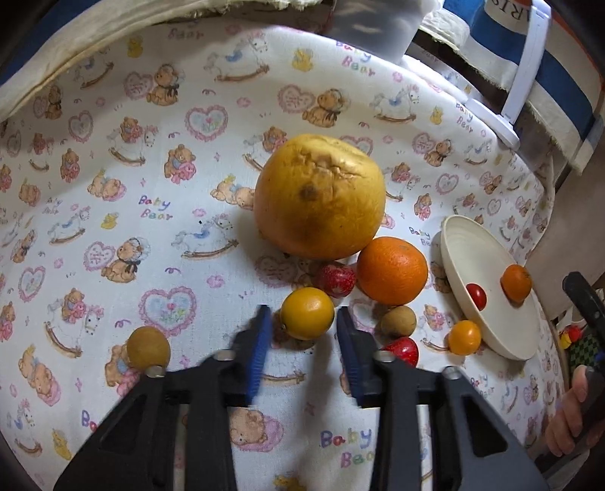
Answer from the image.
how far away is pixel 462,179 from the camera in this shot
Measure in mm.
228 millimetres
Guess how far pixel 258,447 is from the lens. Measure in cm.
8.2 centimetres
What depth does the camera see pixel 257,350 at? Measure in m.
0.085 metres
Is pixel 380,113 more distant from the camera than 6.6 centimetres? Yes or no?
yes
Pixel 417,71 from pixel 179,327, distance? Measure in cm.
29.7 centimetres
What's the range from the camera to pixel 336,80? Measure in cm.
14.0 centimetres
